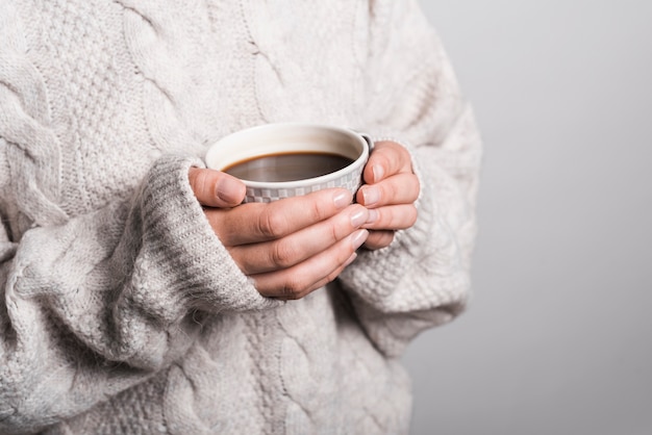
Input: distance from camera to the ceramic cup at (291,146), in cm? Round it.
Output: 67
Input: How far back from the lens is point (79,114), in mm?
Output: 714
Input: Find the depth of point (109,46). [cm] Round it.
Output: 71
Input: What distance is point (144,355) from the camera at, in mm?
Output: 703
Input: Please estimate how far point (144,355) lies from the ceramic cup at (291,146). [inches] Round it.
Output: 7
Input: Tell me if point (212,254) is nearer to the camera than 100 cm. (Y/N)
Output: Y
